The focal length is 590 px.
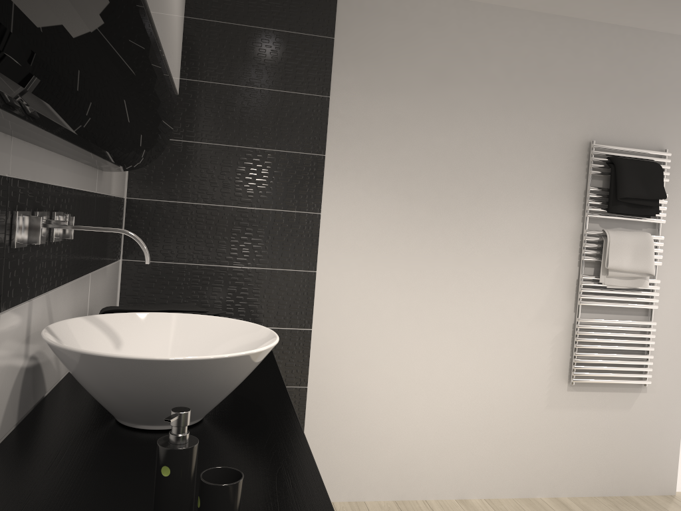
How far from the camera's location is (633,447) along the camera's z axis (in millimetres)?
3227

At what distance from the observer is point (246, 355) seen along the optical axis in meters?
1.31

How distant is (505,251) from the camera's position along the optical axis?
3034 mm

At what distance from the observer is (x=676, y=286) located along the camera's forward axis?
3.25 meters

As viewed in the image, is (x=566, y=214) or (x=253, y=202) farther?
(x=566, y=214)

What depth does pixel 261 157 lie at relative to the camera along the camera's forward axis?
2.77 m

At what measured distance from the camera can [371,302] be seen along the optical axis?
2900 millimetres

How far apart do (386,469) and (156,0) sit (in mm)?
2468

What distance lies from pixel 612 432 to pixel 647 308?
697 mm

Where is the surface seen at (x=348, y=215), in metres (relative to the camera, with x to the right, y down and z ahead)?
(0.04, -0.10, 2.86)

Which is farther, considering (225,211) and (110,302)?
(225,211)

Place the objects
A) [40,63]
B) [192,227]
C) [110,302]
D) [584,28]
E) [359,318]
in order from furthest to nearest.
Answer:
[584,28] → [359,318] → [192,227] → [110,302] → [40,63]

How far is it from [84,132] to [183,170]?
4.91 ft

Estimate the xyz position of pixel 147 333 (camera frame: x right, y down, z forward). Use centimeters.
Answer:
(-54, 28, 167)

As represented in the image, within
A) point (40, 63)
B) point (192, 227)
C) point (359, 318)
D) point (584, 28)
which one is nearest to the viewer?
point (40, 63)

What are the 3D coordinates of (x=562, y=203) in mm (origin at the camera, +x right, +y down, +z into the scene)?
(1163, -169, 3091)

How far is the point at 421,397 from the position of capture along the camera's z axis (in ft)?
9.74

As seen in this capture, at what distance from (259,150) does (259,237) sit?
0.41m

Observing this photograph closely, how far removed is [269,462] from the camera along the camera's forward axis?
4.08ft

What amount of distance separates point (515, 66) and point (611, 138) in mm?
659

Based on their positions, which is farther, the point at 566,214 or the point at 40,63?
the point at 566,214

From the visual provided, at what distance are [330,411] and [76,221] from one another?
1602 mm

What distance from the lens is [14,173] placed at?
1.22 meters
